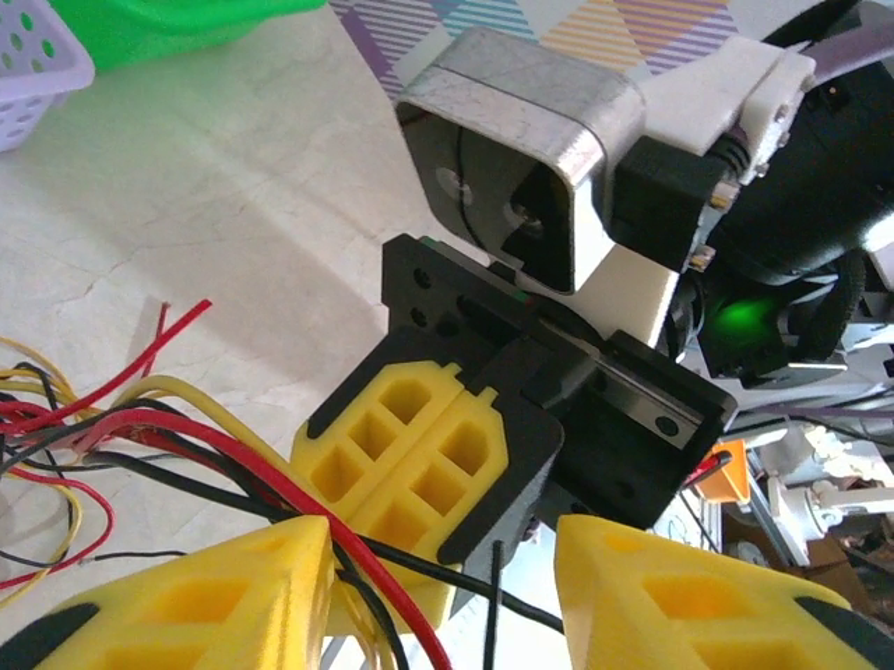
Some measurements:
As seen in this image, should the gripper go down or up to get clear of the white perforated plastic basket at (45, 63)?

Down.

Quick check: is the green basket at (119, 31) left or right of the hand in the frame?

Left.

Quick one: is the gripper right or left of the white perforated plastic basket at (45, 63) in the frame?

Right.

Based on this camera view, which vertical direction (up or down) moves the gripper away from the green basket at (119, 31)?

Down.

